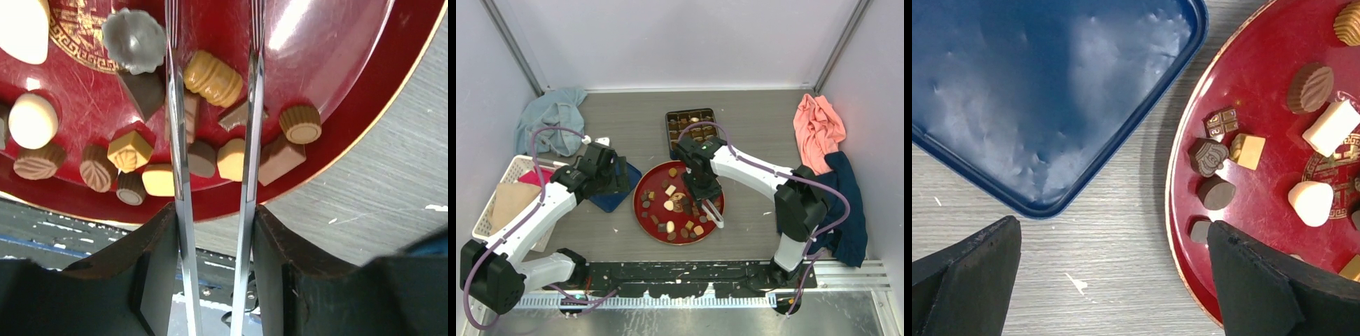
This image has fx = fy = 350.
To grasp the blue lid seen at <1001, 84>, the jaws have to slide left.
Looking down the gripper's axis, the fingertips are behind the blue lid seen at <1001, 84> by 114 millimetres.
